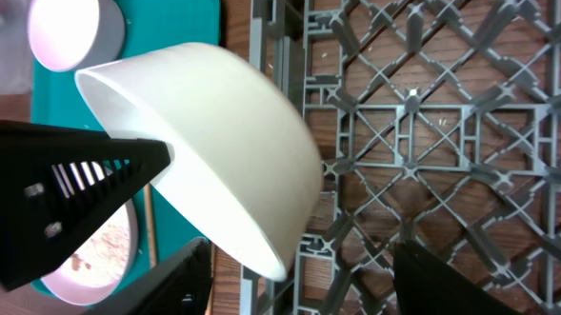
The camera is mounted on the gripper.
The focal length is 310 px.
The gripper's remaining advance to be level with the grey rack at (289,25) is 0.226 m.
My fingers reach the teal tray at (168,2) once I move 0.166 m to the left, 0.071 m up and 0.338 m forward.
You point straight at the grey rack after moving 0.013 m to the left and 0.052 m up.
